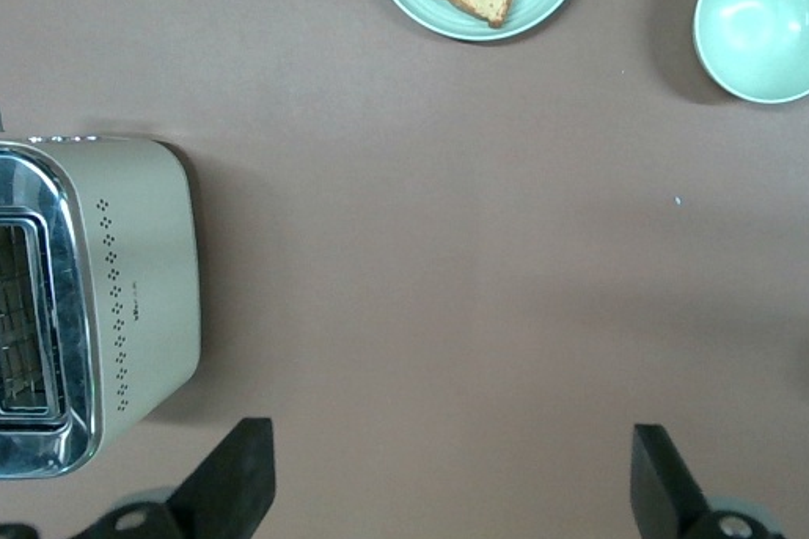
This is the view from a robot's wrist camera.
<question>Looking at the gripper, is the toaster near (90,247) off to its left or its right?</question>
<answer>Left</answer>
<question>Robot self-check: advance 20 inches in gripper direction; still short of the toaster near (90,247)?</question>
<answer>No</answer>
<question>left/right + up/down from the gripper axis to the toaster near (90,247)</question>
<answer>Left by 10.9 inches and up by 0.9 inches</answer>
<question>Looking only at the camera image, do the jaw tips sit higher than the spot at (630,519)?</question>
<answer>Yes</answer>
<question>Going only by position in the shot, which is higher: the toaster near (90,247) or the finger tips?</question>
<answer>The toaster near (90,247)</answer>
